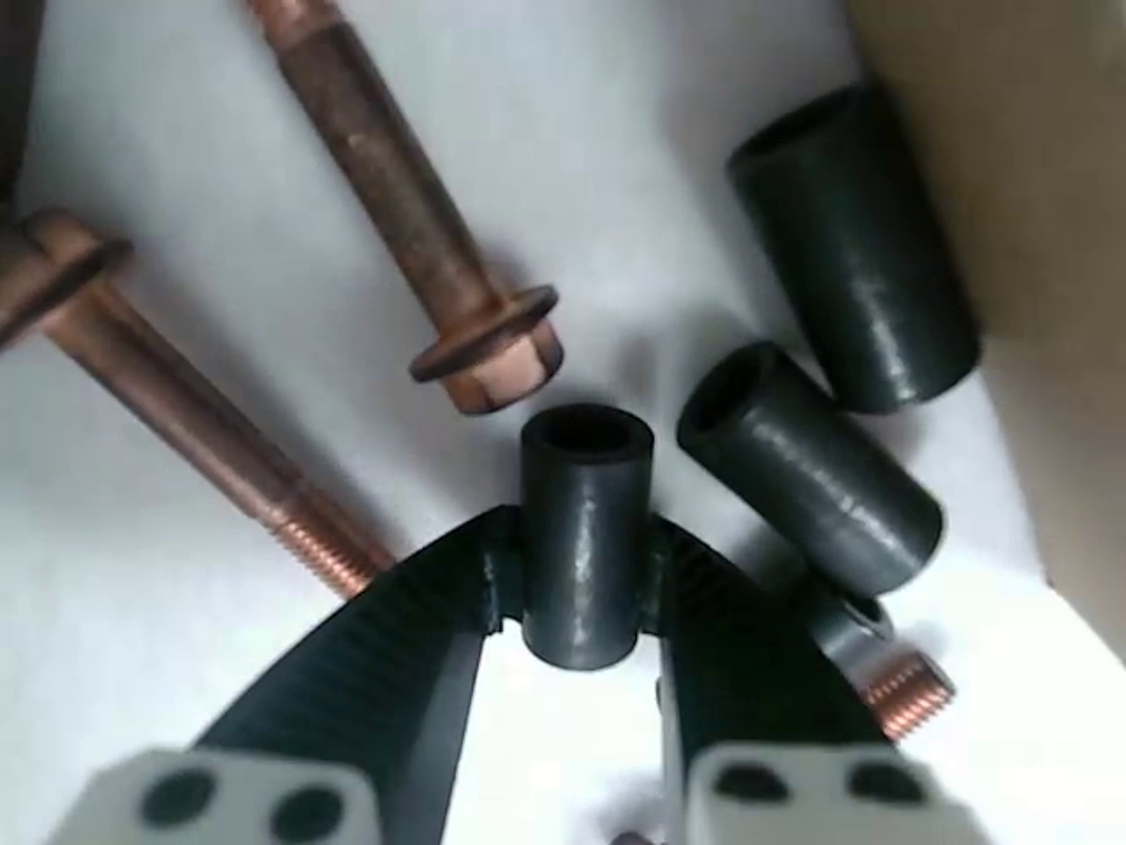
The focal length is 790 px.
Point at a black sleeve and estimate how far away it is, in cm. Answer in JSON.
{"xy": [588, 493], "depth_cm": 10.1}
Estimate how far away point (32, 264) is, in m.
0.090
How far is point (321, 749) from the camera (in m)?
0.083
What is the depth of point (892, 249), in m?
0.085
